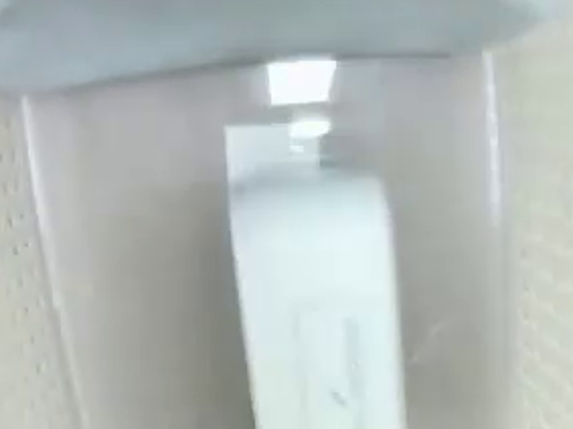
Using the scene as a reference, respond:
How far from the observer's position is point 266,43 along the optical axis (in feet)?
0.758

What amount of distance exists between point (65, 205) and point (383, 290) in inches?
5.36

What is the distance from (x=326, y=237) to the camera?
0.761ft

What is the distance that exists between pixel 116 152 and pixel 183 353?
87 millimetres

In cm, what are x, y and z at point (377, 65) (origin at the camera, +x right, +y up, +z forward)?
(3.5, 5.9, 28.4)

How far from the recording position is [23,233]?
27.2 cm

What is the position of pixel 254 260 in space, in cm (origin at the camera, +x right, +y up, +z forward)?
(-1.0, -1.4, 22.9)

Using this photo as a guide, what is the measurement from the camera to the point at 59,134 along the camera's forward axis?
0.931 feet

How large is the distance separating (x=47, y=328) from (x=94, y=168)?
0.067 m

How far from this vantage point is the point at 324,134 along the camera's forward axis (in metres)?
0.289

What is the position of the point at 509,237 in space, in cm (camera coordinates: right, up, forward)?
(9.2, -0.8, 29.3)

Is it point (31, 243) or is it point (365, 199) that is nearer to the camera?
point (365, 199)

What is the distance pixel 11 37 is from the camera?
0.697ft

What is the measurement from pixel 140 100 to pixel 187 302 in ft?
0.276

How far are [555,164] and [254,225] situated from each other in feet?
0.356

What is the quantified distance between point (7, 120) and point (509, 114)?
7.68 inches

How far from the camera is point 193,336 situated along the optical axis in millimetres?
299

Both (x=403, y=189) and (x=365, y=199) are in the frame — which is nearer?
(x=365, y=199)

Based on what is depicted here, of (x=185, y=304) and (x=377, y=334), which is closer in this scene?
(x=377, y=334)

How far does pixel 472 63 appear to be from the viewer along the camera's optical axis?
284mm

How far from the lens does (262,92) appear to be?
0.938 ft
